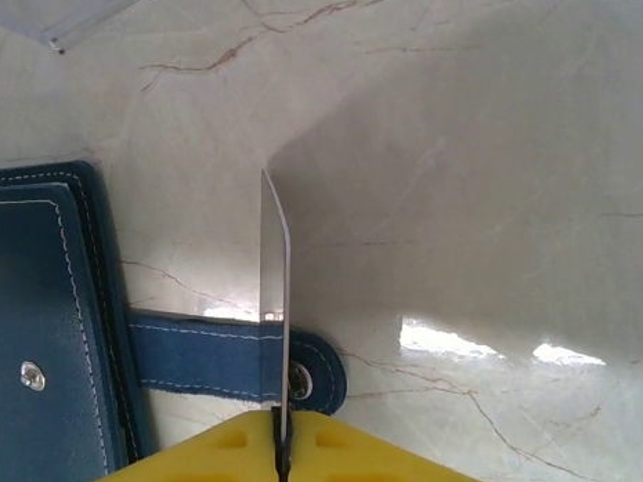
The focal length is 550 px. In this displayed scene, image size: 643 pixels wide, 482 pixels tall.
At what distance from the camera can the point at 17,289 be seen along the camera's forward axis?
5.35 inches

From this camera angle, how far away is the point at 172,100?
0.402 feet

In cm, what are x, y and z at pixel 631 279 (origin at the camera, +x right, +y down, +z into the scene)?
(5.6, 0.7, 10.4)

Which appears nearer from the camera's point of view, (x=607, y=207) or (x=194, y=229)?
(x=607, y=207)

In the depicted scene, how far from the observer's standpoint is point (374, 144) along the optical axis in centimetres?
11.1

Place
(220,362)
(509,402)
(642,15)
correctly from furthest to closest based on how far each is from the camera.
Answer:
(220,362) → (509,402) → (642,15)

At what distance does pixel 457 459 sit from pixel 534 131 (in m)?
0.074

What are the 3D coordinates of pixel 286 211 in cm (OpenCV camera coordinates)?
(-0.8, -0.6, 12.2)

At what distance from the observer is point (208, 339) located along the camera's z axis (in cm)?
13.7

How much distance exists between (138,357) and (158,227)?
38 millimetres

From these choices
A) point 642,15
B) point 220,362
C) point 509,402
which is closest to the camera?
point 642,15

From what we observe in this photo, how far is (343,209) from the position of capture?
11.7 cm

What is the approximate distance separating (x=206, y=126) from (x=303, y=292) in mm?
44

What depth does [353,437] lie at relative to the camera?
8.0 centimetres

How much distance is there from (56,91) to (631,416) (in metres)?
0.148

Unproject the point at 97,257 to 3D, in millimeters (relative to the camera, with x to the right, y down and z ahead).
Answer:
(-56, 4, 132)

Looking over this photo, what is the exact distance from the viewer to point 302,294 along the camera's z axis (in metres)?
0.126

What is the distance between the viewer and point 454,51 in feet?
0.334

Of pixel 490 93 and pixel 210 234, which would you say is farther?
pixel 210 234

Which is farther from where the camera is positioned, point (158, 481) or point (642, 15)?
point (642, 15)

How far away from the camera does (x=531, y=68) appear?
9.9 cm

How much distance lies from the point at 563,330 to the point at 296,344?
0.185ft

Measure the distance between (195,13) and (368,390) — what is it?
9.3 centimetres
